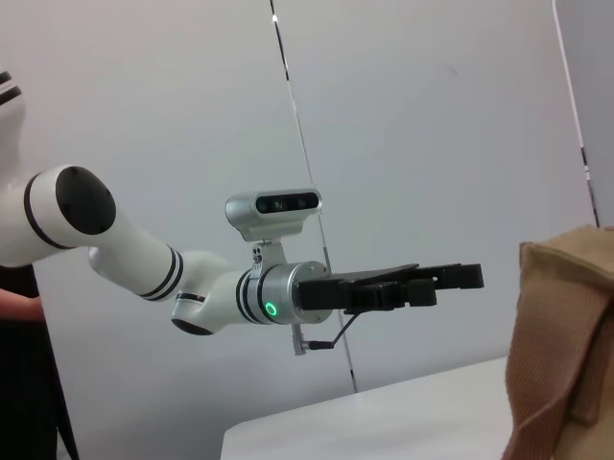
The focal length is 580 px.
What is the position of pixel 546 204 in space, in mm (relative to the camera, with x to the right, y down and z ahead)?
(339, -39, 852)

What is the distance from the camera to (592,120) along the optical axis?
823mm

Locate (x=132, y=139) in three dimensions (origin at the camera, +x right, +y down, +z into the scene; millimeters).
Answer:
(-251, -128, 811)

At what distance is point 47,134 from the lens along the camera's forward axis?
2.634ft

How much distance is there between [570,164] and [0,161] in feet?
2.397

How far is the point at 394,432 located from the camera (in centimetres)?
66.4

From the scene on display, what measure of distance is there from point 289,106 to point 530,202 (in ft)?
1.232

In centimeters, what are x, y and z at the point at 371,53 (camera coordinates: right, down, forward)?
(8.2, -25.3, 82.6)

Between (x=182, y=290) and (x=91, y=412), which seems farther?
(x=91, y=412)

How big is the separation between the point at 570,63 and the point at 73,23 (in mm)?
696

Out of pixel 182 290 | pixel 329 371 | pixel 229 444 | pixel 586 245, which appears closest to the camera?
pixel 586 245

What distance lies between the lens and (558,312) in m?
0.262

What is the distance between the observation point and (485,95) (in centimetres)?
83.7

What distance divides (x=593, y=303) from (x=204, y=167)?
641 millimetres

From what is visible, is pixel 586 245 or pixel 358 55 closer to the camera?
pixel 586 245

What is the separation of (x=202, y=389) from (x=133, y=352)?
0.361ft

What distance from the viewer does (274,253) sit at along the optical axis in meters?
0.587

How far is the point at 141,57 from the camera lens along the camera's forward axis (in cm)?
80.8

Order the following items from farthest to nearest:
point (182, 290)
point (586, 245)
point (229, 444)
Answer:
point (229, 444)
point (182, 290)
point (586, 245)

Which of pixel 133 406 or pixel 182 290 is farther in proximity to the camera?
pixel 133 406

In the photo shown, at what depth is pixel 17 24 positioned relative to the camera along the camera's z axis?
31.33 inches

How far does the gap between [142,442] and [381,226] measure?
45.5 cm

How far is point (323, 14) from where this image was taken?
0.821 m
